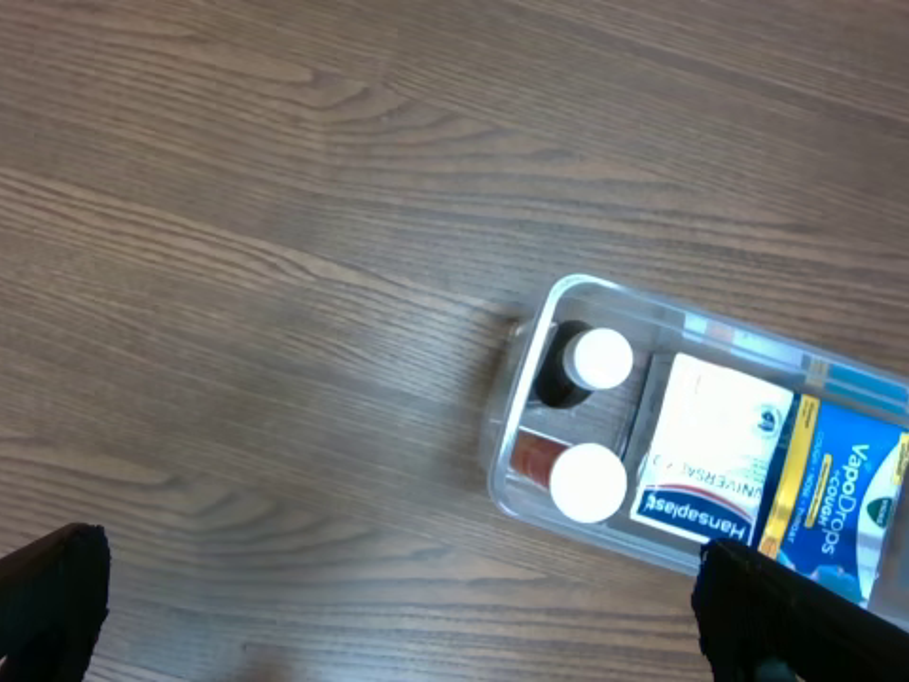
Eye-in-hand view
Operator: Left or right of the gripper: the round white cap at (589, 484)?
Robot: right
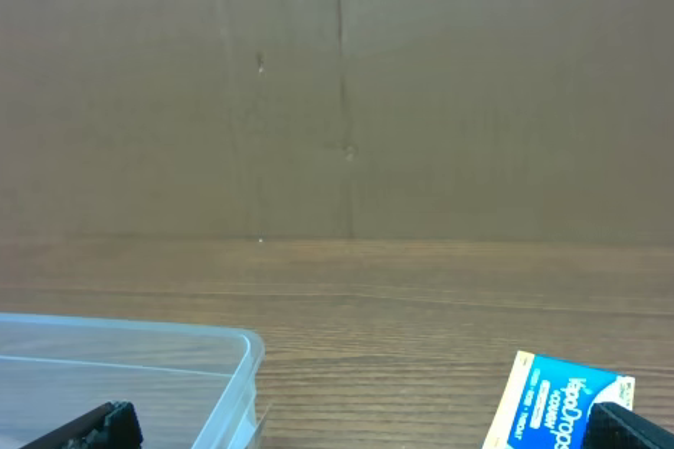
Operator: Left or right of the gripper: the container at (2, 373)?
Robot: left
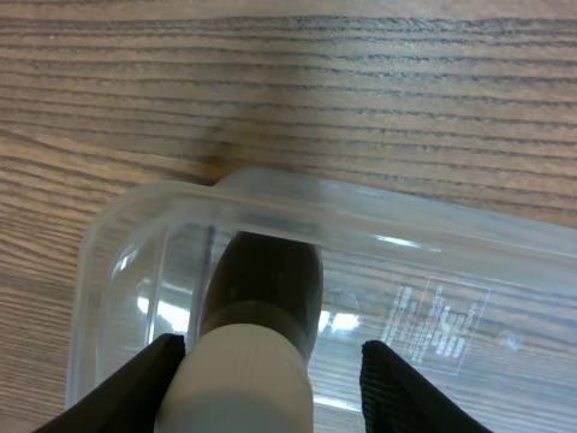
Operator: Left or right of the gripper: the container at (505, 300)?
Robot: right
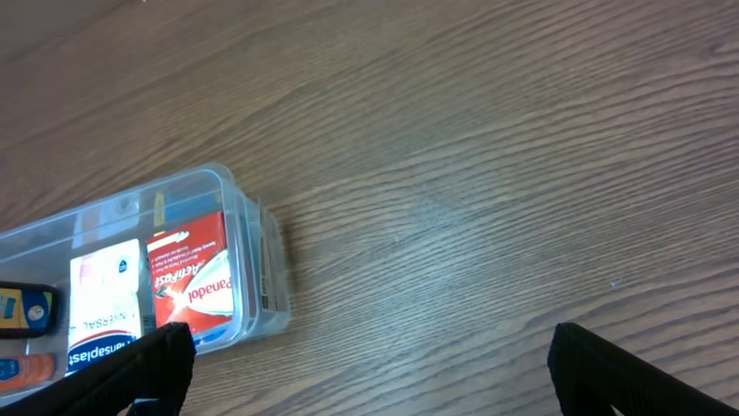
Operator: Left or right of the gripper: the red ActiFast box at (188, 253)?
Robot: left
